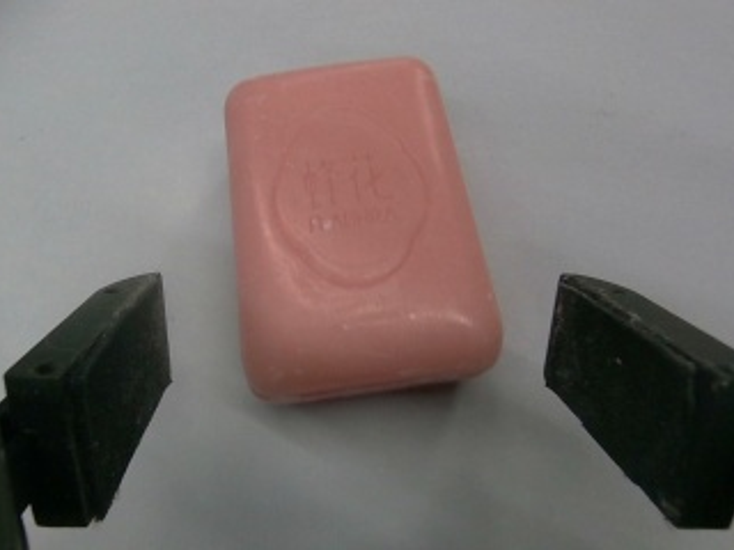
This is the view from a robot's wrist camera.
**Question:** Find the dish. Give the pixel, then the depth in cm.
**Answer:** not in view

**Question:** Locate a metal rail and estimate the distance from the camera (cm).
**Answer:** no metal rail in this image

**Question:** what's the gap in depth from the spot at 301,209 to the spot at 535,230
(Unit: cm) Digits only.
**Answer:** 2.9

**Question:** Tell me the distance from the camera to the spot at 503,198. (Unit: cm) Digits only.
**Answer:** 13.7

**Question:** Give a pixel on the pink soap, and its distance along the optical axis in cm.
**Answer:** 354,225, 10.3cm

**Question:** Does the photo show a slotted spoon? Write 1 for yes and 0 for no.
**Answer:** 0

